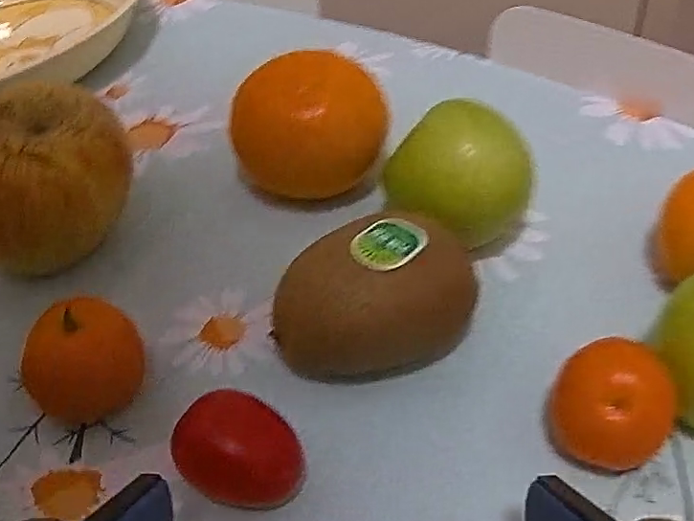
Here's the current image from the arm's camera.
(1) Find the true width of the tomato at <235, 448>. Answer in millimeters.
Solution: 36mm
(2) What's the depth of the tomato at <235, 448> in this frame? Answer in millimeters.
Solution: 180mm
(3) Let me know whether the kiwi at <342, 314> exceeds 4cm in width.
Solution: yes
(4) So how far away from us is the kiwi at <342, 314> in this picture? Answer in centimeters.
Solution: 20.2cm
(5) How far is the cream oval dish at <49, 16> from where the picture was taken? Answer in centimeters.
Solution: 41.1cm
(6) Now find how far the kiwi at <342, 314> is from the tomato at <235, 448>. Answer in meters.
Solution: 0.049m
